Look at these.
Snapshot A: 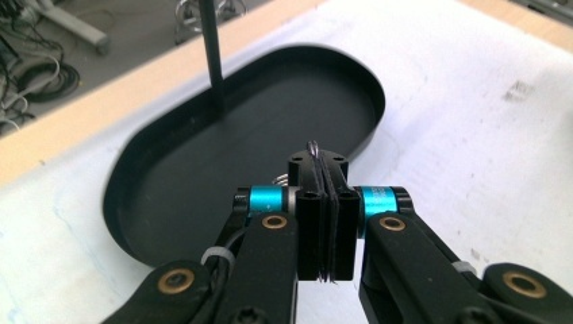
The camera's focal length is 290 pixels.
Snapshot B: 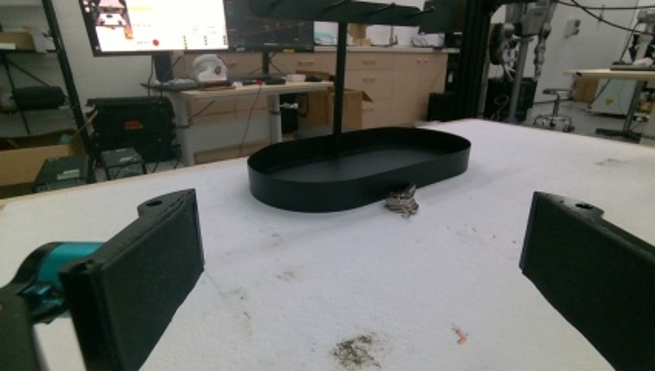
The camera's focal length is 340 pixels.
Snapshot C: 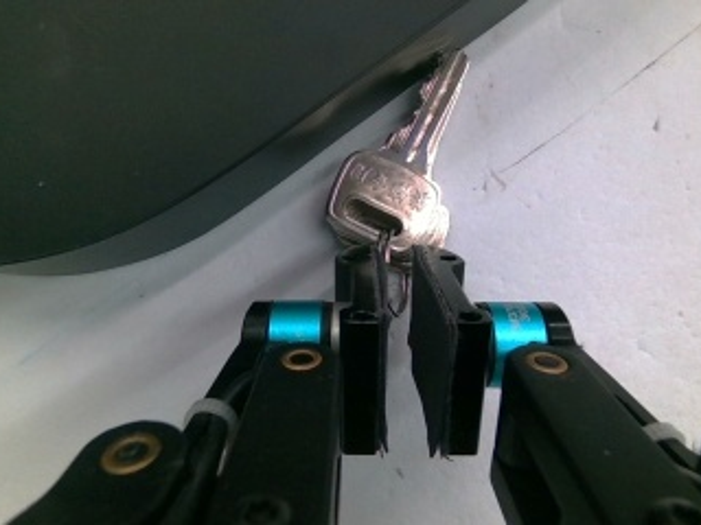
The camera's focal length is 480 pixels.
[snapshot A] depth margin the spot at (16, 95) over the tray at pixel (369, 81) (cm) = 83
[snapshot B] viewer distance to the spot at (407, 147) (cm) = 52
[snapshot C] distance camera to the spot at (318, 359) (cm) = 7
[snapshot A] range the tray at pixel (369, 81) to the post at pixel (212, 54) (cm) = 18
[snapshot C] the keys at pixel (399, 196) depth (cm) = 10
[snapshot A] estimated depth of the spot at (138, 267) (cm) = 23
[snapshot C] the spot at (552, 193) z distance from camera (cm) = 12
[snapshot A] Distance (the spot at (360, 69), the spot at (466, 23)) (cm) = 25
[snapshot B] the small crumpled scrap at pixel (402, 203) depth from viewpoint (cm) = 32
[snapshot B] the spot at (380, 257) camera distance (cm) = 24
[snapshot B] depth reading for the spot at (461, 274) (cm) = 22
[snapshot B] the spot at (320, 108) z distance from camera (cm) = 245
